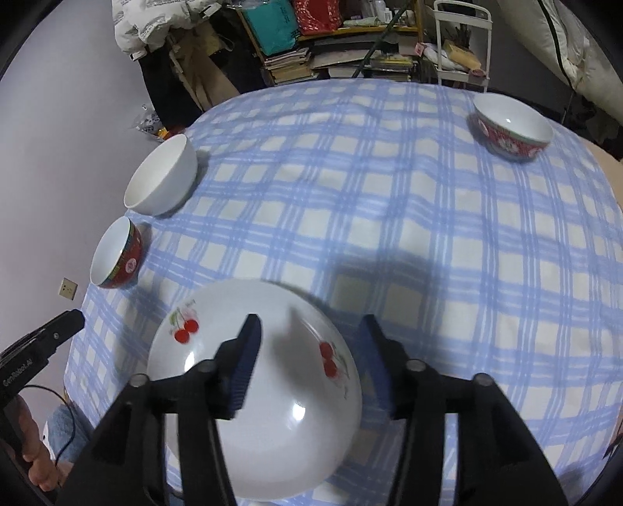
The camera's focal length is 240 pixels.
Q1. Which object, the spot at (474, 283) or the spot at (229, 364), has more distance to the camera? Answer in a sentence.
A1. The spot at (474, 283) is further.

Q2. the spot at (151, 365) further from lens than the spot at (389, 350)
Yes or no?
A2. yes

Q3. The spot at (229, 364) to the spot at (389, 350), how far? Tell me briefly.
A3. About 0.061 metres apart.

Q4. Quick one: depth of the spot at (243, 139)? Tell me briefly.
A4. Close to 0.329 metres.

